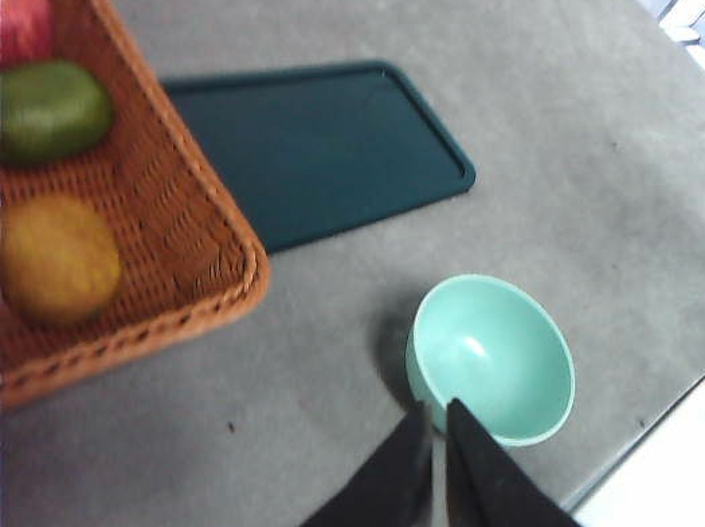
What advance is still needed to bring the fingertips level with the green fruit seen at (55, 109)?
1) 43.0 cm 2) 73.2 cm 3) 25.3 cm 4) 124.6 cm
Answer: 3
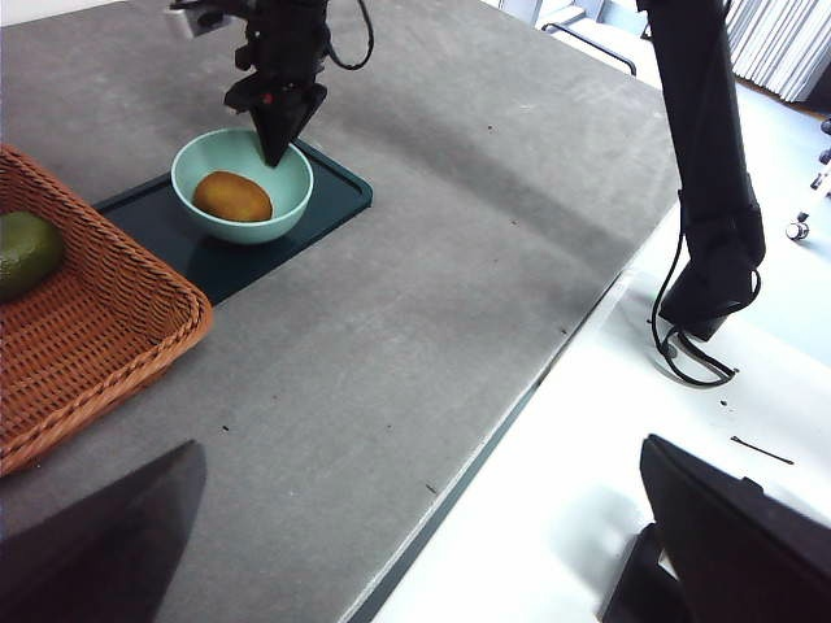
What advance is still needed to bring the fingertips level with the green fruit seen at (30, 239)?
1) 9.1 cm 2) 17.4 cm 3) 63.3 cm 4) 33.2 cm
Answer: 4
